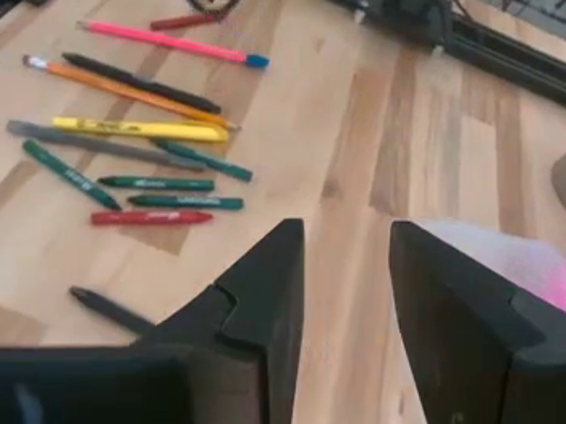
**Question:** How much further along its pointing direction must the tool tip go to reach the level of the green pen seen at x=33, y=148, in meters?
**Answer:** approximately 0.265 m

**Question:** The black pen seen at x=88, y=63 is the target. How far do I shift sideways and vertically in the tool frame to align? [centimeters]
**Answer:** left: 19.4 cm; down: 3.4 cm

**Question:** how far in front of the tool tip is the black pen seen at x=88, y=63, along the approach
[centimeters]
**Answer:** approximately 35.2 cm

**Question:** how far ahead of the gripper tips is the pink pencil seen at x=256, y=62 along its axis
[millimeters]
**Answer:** approximately 429 mm

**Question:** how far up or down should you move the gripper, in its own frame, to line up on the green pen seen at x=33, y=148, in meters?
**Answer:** down: 0.079 m

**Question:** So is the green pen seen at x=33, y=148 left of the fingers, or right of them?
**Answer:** left

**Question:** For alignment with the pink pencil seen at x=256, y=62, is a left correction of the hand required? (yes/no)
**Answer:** yes

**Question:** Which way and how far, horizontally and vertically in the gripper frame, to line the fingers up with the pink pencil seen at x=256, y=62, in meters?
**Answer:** left: 0.055 m; down: 0.048 m

